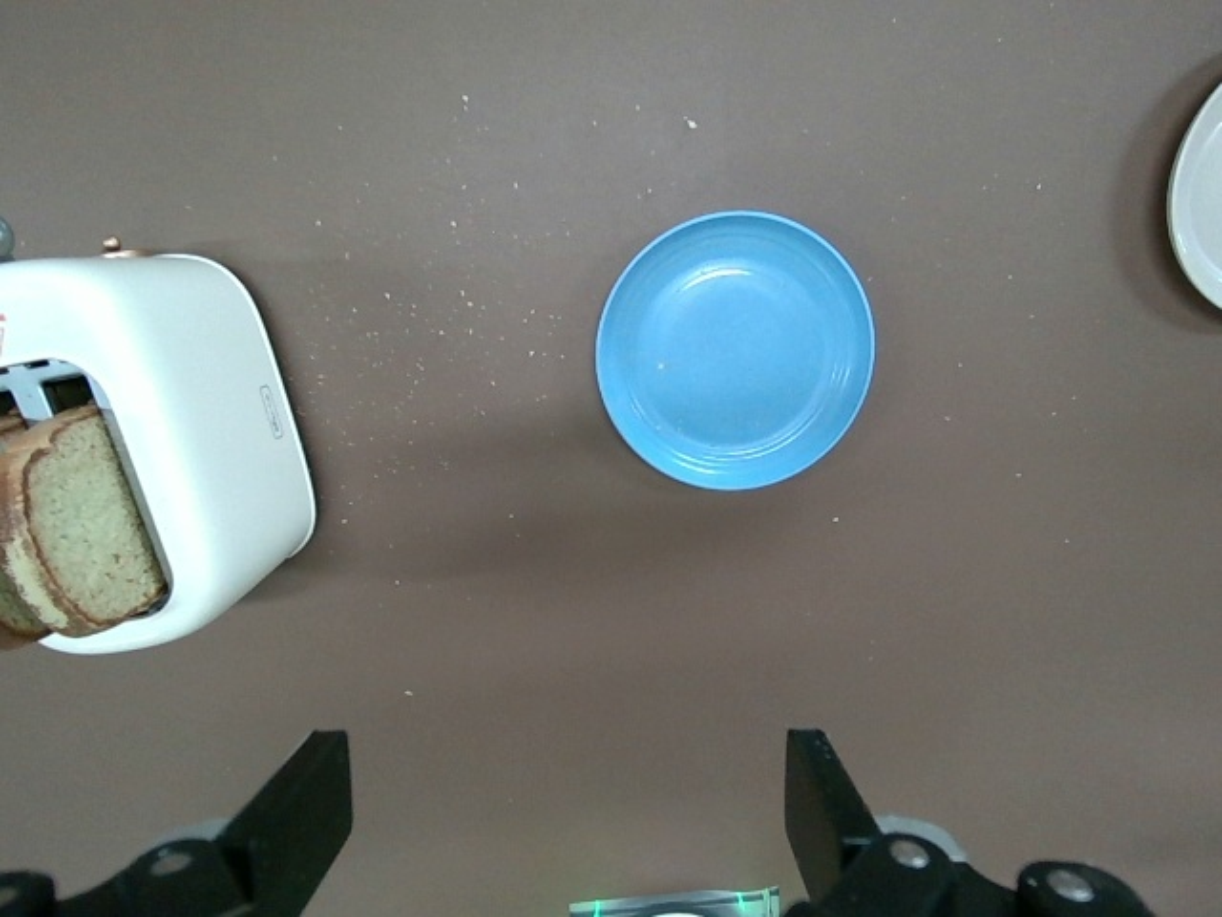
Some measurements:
Q1. Planning a pinch grasp: is the blue plate seen at (736,329) narrower than the 17 inches finger gap? Yes or no?
A1. Yes

Q2. Which is nearer in depth, the toaster seen at (149,335) or the blue plate seen at (736,329)?
A2. The closer one is the toaster.

Q3. Could you estimate how far the bread seen at (79,562) is from the camera?
A3. 14.2 inches or so.

